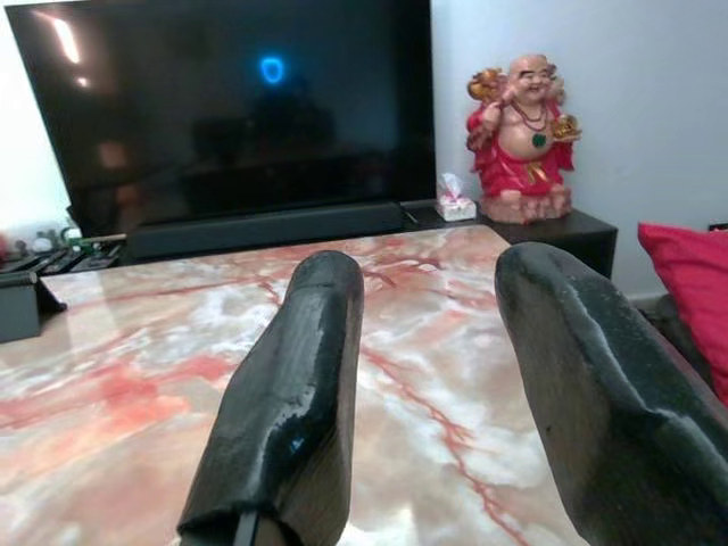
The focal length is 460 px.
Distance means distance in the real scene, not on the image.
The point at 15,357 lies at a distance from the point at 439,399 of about 52 centimetres.
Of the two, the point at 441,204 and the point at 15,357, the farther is the point at 441,204.
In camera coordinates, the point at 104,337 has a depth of 57 centimetres.
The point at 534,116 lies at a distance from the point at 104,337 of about 125 centimetres.
